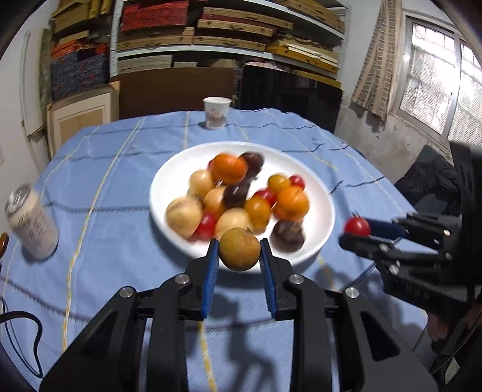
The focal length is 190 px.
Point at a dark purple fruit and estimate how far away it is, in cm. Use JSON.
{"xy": [286, 237], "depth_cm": 19.8}
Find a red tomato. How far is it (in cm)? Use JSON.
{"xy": [357, 225], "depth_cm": 14.6}
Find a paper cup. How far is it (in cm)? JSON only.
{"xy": [216, 106], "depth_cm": 43.8}
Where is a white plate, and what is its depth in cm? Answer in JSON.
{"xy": [169, 184], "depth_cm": 25.2}
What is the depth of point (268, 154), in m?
0.34
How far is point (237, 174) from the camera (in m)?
0.23
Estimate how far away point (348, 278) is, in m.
0.19
